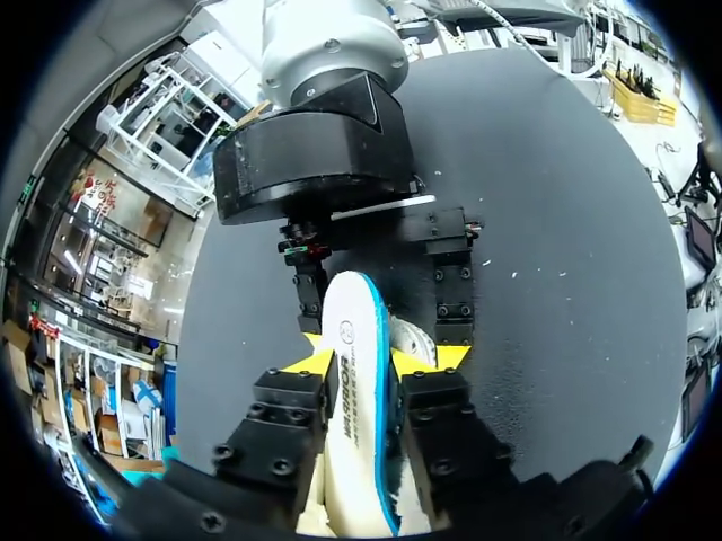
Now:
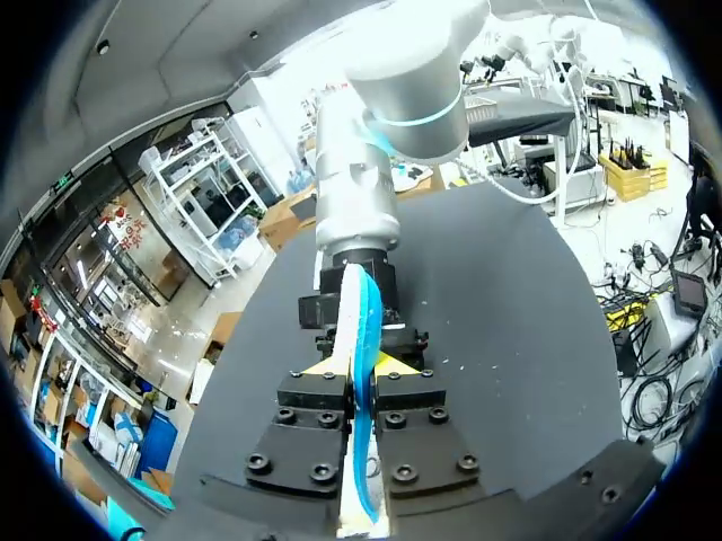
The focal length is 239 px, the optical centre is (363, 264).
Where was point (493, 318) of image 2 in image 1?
[548, 201]
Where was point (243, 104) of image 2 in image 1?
[198, 33]
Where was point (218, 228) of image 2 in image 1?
[190, 157]
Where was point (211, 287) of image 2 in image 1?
[195, 219]
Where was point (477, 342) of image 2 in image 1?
[533, 235]
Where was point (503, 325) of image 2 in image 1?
[564, 213]
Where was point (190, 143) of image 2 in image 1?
[146, 86]
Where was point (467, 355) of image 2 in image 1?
[521, 256]
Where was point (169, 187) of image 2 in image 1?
[132, 136]
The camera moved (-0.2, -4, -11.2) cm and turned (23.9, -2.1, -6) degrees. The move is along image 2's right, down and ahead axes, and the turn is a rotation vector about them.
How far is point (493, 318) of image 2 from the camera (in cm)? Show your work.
Match in image 1: (548, 201)
Lens distortion: too large to triangulate
Depth by eye ≈ 25.8 cm
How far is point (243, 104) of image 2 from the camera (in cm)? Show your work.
Match in image 1: (198, 33)
Lens distortion: too large to triangulate
Depth by eye ≈ 341.5 cm
